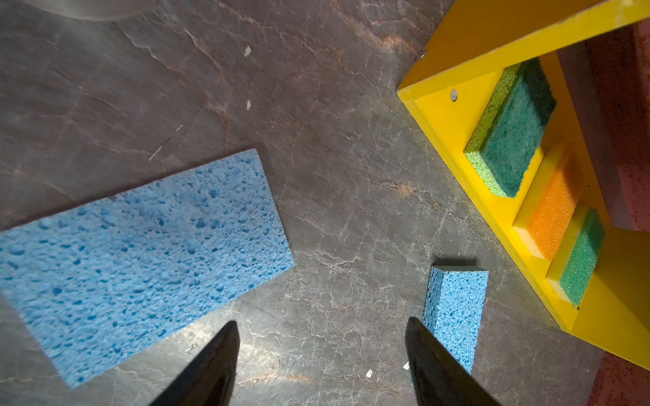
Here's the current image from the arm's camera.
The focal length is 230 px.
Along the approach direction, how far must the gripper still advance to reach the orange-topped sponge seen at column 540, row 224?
0.155 metres
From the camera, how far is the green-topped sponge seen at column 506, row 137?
0.210 metres
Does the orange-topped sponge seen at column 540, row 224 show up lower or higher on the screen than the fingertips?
Higher
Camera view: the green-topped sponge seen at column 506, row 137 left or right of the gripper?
Right
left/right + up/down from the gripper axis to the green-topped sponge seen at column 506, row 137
Right: 0.172 metres and up: 0.043 metres
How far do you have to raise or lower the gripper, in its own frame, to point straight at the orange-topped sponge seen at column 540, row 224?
Down: 0.050 metres
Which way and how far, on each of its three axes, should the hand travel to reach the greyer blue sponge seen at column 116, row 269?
Left: 0.100 metres, up: 0.010 metres and forward: 0.026 metres
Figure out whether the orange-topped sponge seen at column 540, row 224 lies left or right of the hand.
Right
